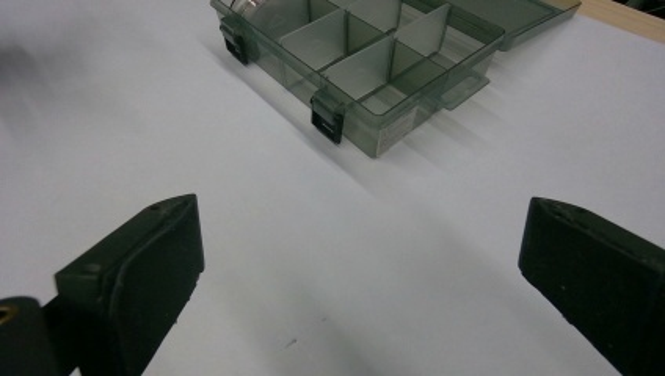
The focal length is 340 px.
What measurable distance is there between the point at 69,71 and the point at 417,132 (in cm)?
29.4

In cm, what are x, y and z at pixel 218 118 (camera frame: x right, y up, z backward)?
(-8.4, 5.1, -25.3)

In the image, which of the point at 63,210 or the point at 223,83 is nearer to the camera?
the point at 63,210

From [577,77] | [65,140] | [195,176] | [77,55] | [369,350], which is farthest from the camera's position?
[77,55]

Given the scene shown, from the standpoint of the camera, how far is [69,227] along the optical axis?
0.668 ft

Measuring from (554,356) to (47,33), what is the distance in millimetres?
464

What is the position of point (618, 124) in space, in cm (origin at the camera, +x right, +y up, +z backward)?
(20.5, 4.5, -24.2)

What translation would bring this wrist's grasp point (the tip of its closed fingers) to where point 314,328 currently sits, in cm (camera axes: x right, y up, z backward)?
(-1.8, -6.4, -5.7)

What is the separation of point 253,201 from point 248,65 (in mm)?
137

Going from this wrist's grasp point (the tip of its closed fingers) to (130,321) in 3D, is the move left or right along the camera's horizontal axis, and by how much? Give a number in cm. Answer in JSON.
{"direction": "left", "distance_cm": 4.5}

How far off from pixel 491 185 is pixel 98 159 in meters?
0.264

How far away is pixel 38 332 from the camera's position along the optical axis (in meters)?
0.051

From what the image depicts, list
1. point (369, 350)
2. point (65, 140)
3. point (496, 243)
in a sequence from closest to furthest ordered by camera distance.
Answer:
point (369, 350)
point (496, 243)
point (65, 140)

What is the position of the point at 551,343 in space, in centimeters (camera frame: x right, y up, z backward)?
(10.6, -7.6, -16.4)

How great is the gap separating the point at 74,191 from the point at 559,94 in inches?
13.84

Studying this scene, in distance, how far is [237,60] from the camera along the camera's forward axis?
0.952ft

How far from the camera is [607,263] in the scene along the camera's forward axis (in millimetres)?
67

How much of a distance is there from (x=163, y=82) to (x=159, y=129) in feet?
0.175

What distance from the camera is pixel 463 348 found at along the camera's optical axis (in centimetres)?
16.3

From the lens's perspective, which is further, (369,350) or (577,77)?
(577,77)

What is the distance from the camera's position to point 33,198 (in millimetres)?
216

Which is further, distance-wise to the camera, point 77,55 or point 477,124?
point 77,55

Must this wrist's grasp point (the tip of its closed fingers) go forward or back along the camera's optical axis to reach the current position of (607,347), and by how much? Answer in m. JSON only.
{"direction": "back", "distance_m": 0.043}

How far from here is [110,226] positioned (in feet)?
0.667

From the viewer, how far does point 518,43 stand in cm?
29.2

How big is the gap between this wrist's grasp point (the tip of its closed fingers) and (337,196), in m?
0.101

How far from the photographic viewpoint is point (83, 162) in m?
0.232
